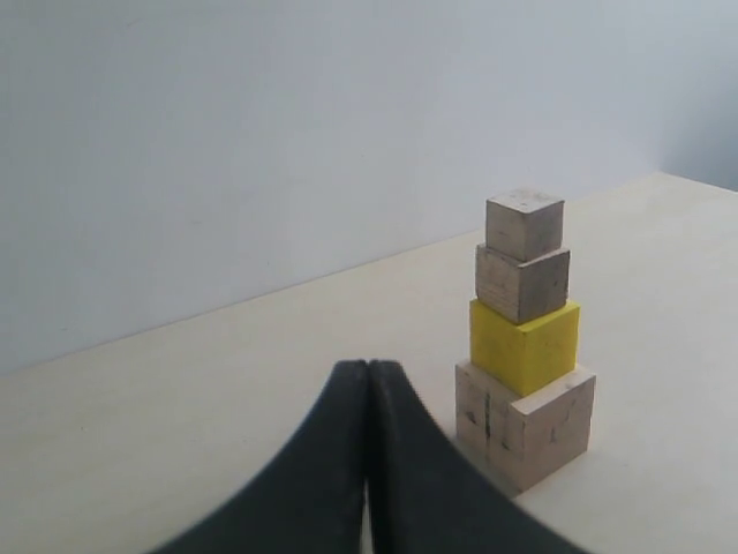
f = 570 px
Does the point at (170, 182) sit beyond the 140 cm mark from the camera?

Nope.

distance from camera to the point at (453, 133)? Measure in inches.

32.7

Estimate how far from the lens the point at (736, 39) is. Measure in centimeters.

105.3

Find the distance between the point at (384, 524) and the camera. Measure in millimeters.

77

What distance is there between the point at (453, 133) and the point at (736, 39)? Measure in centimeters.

63.4

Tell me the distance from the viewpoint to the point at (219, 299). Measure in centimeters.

75.0

